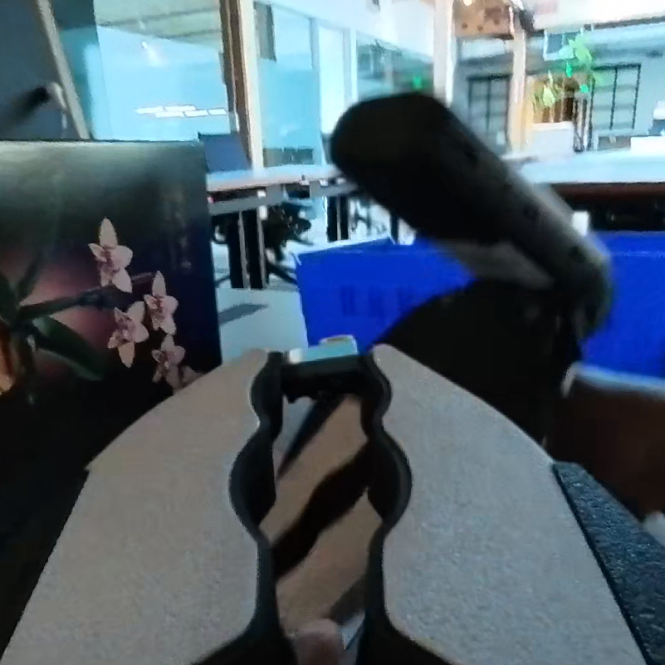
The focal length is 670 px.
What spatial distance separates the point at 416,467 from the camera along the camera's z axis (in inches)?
3.65

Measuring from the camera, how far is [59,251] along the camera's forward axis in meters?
0.329

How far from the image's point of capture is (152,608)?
7.1 centimetres

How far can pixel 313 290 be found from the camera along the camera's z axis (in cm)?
53.6

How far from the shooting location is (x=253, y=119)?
4.663 m

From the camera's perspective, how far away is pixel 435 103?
7.57 inches

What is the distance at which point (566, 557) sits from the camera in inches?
3.07
